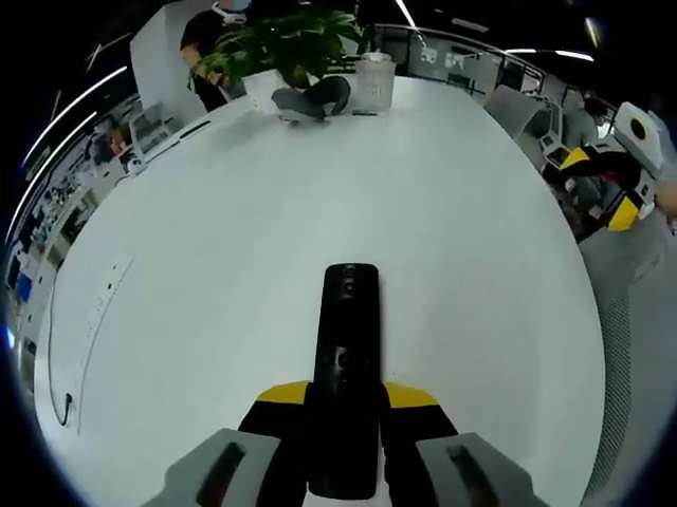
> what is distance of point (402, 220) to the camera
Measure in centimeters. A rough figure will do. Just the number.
21
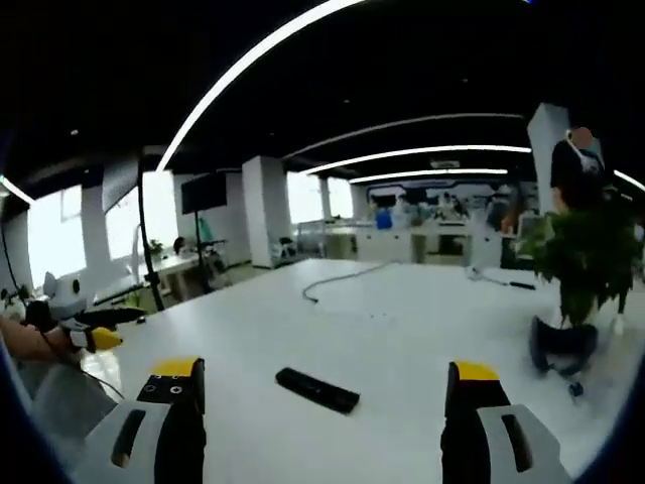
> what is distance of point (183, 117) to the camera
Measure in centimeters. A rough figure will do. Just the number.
194
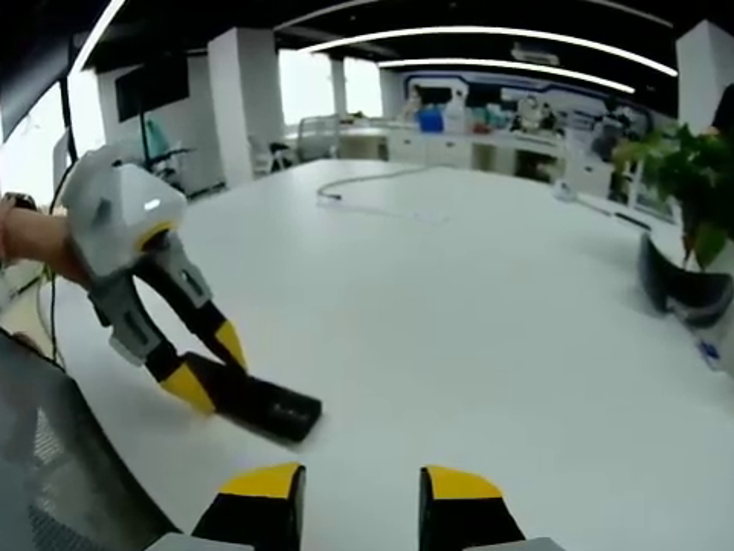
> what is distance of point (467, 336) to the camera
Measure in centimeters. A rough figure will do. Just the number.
29
